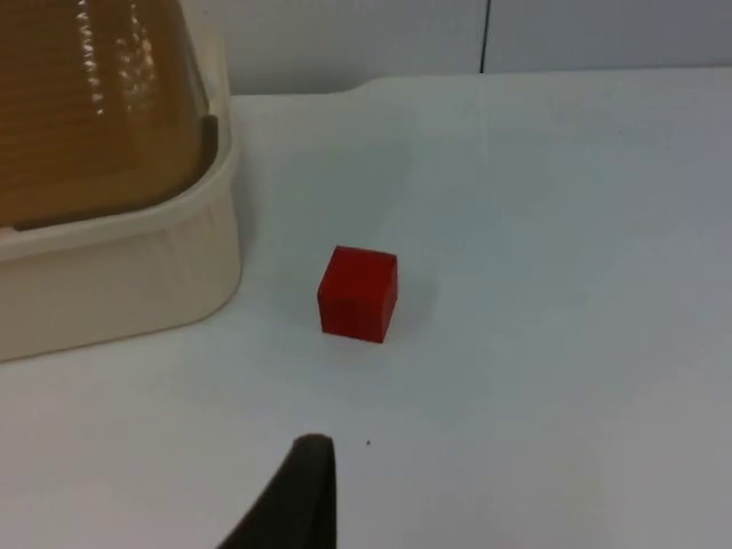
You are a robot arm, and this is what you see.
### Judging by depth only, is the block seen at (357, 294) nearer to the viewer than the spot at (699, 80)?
yes

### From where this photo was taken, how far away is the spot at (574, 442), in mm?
The camera is 475 mm from the spot at (574, 442).

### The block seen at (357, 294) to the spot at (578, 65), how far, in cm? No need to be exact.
I get 43 cm.

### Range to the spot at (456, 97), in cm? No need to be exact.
Looks like 75 cm.

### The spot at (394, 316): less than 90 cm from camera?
yes

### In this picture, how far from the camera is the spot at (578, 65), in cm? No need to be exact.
That's 76 cm.

